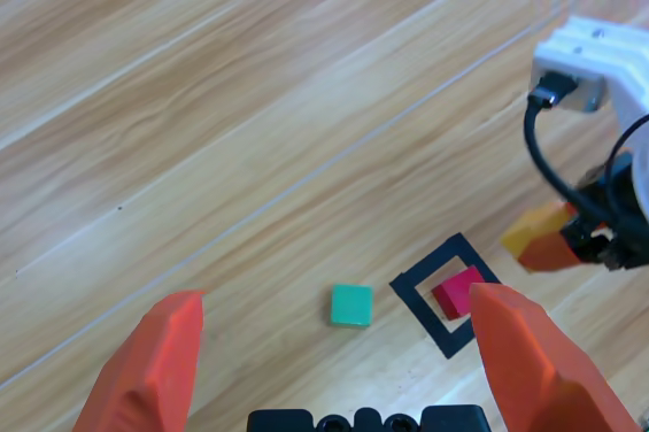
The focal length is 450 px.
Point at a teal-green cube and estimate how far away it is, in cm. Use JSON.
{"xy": [352, 301], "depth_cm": 45.4}
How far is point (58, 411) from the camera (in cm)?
47.1
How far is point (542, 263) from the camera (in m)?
0.359
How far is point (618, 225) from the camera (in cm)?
27.7
